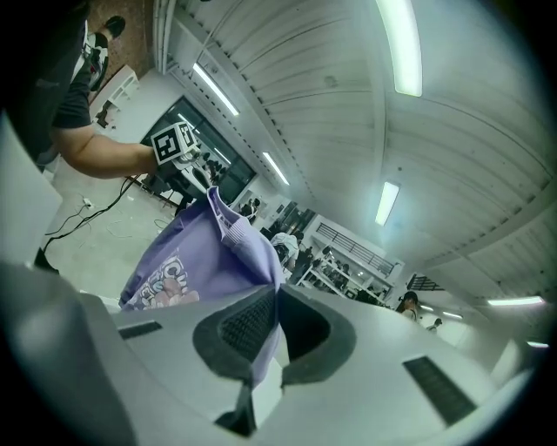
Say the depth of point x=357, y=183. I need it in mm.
2152 millimeters.
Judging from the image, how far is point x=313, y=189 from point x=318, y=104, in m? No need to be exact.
2.51 meters.
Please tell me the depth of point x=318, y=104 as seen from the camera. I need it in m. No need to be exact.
1.30 meters.
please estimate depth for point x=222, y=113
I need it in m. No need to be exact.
2.80 meters.
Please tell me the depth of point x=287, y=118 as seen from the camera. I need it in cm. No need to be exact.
187 centimeters.
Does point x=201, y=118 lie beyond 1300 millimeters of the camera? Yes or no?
Yes.
